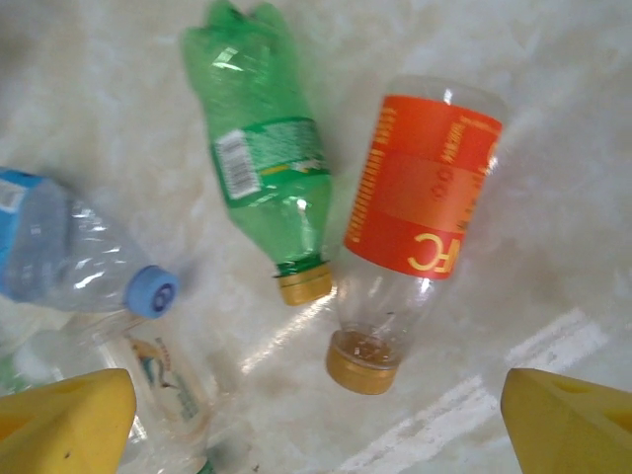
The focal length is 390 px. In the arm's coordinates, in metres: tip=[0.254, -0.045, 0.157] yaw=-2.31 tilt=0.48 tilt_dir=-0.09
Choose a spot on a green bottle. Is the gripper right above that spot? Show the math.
Green bottle: at (240, 58)
Going straight down, the gripper lands at: (379, 299)
Error right in the image ≈ -0.069 m
Error up in the image ≈ 0.119 m
Image right, in the arm's axes = (cos(yaw), sin(yaw)) = (cos(-2.31), sin(-2.31)) = (-0.674, -0.739)
Image up, in the arm's axes = (-sin(yaw), cos(yaw)) = (0.739, -0.674)
Move = error right × image right + error up × image up = -0.069 × (-0.674, -0.739) + 0.119 × (0.739, -0.674) = (0.134, -0.029) m
New position = tip + move = (0.254, -0.045) + (0.134, -0.029) = (0.388, -0.074) m
Distance to move = √(0.134² + (-0.029)²) = 0.137 m
Lined up (within 0.02 m)? 0.137 ≥ 0.02, so no
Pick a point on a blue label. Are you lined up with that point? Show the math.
Blue label: at (16, 183)
Going straight down, the gripper lands at: (379, 299)
Error right in the image ≈ -0.246 m
Error up in the image ≈ 0.063 m
Image right, in the arm's axes = (cos(yaw), sin(yaw)) = (cos(-2.31), sin(-2.31)) = (-0.674, -0.739)
Image up, in the arm's axes = (-sin(yaw), cos(yaw)) = (0.739, -0.674)
Move = error right × image right + error up × image up = -0.246 × (-0.674, -0.739) + 0.063 × (0.739, -0.674) = (0.212, 0.139) m
New position = tip + move = (0.254, -0.045) + (0.212, 0.139) = (0.466, 0.094) m
Distance to move = √(0.212² + 0.139²) = 0.254 m
Lined up (within 0.02 m)? 0.254 ≥ 0.02, so no
